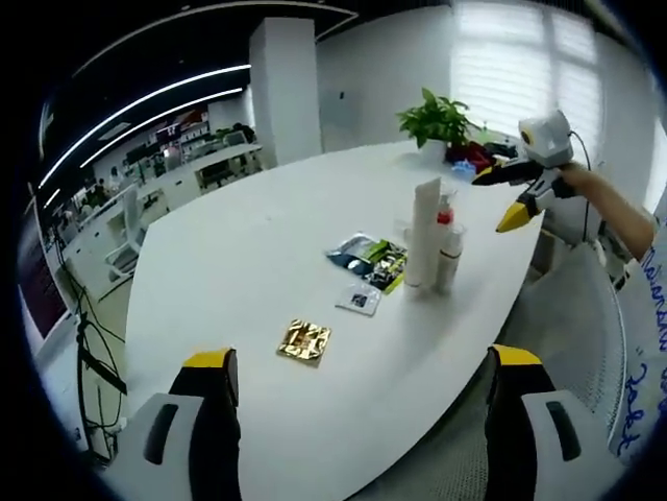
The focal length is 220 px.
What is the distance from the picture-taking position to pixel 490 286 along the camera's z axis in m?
0.346

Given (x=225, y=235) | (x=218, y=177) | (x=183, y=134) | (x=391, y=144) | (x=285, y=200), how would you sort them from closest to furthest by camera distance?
(x=225, y=235) → (x=285, y=200) → (x=391, y=144) → (x=218, y=177) → (x=183, y=134)

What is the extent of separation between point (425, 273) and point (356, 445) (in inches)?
9.69

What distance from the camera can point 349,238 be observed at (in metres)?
0.482

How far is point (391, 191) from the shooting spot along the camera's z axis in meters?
0.687

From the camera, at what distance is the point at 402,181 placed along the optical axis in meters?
0.765

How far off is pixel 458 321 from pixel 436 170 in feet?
2.542

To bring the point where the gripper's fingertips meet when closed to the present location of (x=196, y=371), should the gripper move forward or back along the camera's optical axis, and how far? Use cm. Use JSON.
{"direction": "back", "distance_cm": 5.8}

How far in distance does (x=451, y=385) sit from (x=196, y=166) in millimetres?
2681

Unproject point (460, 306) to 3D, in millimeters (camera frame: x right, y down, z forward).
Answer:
(168, 80, 322)

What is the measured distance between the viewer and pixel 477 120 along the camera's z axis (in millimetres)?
1707

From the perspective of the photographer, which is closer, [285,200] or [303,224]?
[303,224]

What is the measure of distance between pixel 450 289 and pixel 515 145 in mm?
1610

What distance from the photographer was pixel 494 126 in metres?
1.615

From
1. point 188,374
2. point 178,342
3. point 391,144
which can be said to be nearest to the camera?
point 188,374

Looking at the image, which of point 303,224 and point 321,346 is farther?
point 303,224

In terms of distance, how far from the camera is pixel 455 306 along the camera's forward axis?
0.322 meters

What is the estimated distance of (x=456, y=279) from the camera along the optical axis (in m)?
0.368

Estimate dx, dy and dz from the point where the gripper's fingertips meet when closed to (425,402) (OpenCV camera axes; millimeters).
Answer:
(86, 123, 88)

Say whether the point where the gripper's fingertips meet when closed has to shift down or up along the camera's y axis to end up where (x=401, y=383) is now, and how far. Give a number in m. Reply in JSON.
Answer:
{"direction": "down", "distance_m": 0.106}

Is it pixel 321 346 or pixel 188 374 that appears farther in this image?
pixel 321 346

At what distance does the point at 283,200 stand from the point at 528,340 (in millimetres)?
727

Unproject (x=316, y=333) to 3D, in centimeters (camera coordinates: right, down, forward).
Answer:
(-5.6, 11.0, 30.0)

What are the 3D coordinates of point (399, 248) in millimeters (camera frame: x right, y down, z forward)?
(89, -15, 441)

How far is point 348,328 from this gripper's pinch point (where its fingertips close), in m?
0.190

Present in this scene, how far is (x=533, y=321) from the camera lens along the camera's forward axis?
25.4cm

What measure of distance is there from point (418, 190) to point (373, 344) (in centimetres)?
20.5
